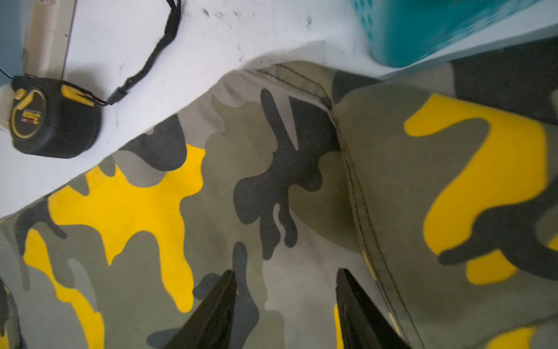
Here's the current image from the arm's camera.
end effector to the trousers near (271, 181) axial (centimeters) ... 6.0
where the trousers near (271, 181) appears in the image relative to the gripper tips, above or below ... above
